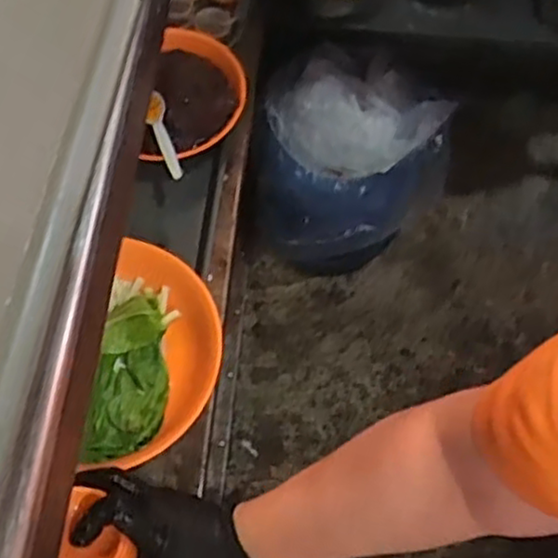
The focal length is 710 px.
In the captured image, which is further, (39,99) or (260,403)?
(260,403)

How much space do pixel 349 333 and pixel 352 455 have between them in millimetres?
766

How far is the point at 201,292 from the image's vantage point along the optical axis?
64.3cm

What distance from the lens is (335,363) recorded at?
1224 millimetres

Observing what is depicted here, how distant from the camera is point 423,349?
1245mm

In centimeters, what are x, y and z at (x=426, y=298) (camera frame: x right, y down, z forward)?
(26.0, 3.3, 127.8)

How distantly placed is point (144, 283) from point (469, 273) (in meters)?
0.76

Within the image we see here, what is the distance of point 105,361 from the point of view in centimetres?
63.9

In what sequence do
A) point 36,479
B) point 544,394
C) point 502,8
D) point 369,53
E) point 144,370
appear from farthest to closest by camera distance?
point 369,53, point 502,8, point 144,370, point 544,394, point 36,479

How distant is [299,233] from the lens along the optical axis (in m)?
1.08

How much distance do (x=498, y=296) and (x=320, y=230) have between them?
389 millimetres

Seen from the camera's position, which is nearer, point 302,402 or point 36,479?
point 36,479

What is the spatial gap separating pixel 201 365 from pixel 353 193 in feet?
1.55

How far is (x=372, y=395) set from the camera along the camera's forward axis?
1179 mm

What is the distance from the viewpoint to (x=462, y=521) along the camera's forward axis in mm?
452

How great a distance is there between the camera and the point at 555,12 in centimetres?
89.6

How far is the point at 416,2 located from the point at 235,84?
30.5cm

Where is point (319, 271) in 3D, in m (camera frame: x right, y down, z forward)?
(0.072, -0.015, 1.291)

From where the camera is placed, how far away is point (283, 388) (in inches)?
47.08

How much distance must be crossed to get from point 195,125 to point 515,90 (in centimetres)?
82.1

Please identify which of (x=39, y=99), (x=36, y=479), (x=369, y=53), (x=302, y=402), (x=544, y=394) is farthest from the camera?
(x=302, y=402)

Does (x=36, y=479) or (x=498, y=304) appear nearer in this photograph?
(x=36, y=479)

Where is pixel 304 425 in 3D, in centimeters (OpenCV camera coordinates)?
(4.0, 23.7, 116.1)
